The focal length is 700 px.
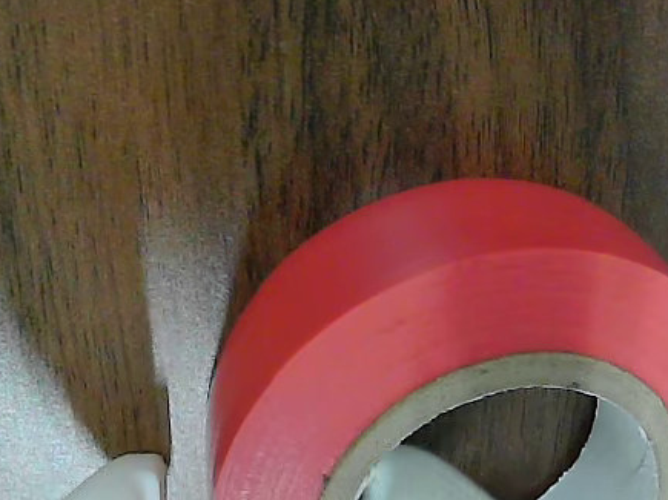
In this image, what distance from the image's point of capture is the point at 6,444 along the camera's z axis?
0.12 metres

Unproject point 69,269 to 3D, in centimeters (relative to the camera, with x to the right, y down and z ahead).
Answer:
(-4.4, 0.3, 11.1)

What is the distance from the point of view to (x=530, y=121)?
11.4 cm

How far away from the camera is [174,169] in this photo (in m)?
0.11

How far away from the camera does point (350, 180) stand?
113mm

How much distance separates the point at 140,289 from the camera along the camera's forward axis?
0.11 meters

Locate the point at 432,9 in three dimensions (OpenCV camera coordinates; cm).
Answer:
(1.6, -3.8, 10.6)

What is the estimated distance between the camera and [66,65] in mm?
101

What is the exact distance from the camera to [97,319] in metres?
0.11

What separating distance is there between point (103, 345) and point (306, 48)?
0.200ft

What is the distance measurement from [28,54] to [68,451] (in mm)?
73

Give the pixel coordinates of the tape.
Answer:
[469, 296]

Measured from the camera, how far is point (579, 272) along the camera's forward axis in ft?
0.30

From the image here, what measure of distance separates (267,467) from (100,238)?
0.152 ft

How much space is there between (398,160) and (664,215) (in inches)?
2.18
